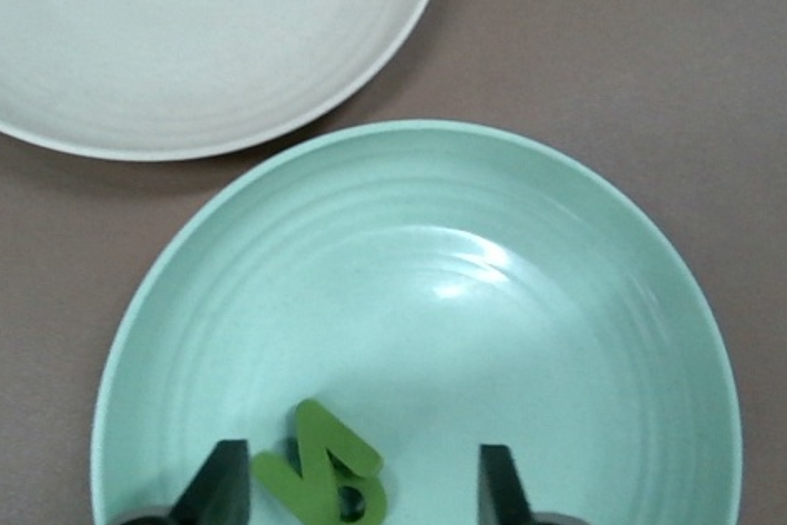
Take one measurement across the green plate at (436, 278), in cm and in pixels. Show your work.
Physical span ≈ 19.4 cm
Opposite edges: (102, 381), (732, 381)
Span in the image = 732 − 102 = 630 px
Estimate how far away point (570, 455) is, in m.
0.22
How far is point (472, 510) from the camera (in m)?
0.21
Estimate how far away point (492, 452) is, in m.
0.15
